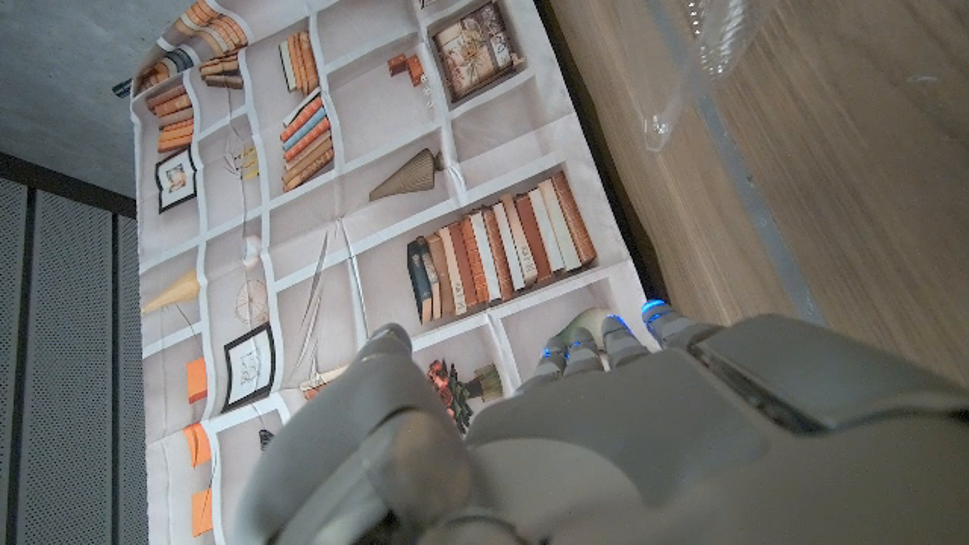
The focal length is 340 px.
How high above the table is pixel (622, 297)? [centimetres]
5.5 centimeters

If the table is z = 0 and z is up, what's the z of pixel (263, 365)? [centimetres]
60.6 centimeters

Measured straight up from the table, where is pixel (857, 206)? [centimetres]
0.0 centimeters

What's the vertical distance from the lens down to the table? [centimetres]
14.0 centimeters

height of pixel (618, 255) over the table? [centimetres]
4.4 centimeters

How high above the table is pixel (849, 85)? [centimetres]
0.0 centimeters

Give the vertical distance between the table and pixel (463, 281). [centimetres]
24.8 centimeters

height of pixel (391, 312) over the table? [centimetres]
36.7 centimeters

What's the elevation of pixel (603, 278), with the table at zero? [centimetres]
7.0 centimeters

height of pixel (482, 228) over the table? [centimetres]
20.2 centimeters

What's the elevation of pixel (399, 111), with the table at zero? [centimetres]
29.0 centimeters

